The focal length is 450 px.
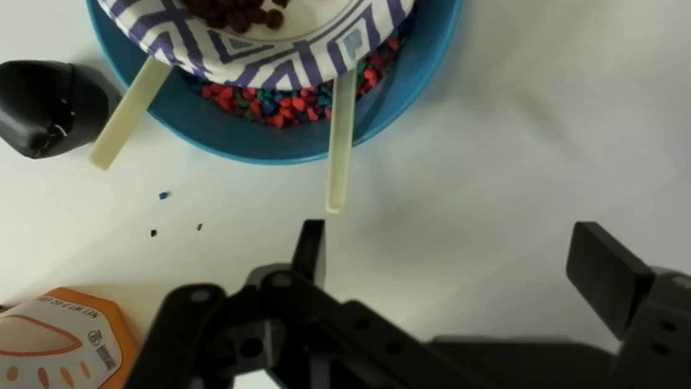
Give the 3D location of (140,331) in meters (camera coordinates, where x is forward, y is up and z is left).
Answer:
(0.316, -0.094, 0.140)

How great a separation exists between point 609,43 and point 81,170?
0.332 metres

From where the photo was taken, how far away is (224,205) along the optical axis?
29.3 cm

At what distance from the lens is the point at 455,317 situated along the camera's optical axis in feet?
0.959

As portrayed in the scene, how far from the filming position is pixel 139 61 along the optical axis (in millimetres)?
227

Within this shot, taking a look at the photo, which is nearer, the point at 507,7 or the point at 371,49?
the point at 371,49

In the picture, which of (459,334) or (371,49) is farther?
(459,334)

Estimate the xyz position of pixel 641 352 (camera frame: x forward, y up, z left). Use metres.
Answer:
(0.081, -0.029, -0.054)

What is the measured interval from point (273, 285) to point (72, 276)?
263mm

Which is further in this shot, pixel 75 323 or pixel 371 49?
pixel 75 323

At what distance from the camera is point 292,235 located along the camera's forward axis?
0.960ft

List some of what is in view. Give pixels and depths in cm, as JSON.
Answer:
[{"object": "blue bowl", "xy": [264, 151], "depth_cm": 22.5}, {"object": "dark crumb", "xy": [152, 234], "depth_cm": 30.2}, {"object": "white table", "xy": [487, 182], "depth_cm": 27.4}, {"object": "brown crumb", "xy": [200, 226], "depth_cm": 29.8}, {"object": "blue crumb", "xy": [164, 195], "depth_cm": 29.5}, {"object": "orange pouch", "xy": [42, 349], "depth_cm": 25.1}]

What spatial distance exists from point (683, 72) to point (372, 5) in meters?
0.190

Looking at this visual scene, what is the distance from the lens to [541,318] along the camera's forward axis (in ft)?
0.939

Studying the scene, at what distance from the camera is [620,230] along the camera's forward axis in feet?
0.889

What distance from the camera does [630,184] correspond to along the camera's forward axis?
0.871 feet

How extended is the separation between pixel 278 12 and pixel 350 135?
2.68 inches

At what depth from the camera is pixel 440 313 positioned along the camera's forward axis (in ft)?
0.960
